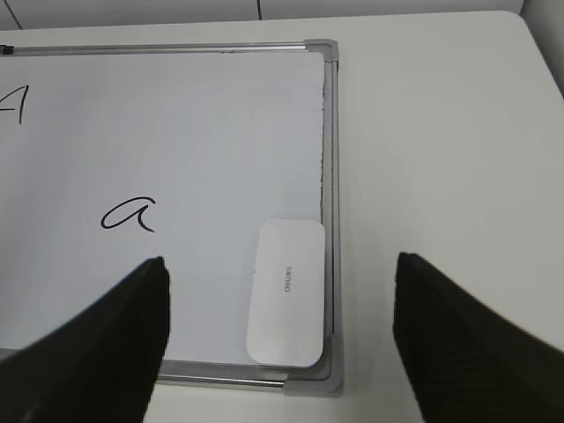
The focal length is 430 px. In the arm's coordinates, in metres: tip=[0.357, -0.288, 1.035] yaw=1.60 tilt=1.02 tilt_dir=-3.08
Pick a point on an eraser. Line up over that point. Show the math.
Eraser: at (286, 292)
Spot straight below the gripper: (292, 413)
Offset right in the image: about -0.001 m
Offset up in the image: about 0.082 m
Image right, in the arm's axes = (cos(yaw), sin(yaw)) = (cos(1.60), sin(1.60)) = (-0.029, 1.000)
Image up, in the arm's axes = (-sin(yaw), cos(yaw)) = (-1.000, -0.029)
Move = offset right * image right + offset up * image up = -0.001 * (-0.029, 1.000) + 0.082 * (-1.000, -0.029) = (-0.082, -0.003) m
Target = tip + move = (0.357, -0.288) + (-0.082, -0.003) = (0.275, -0.291) m
Length of the move = sqrt((-0.082)^2 + (-0.003)^2) = 0.082 m
Lined up to begin with (within 0.02 m)? 0.082 >= 0.02, so no
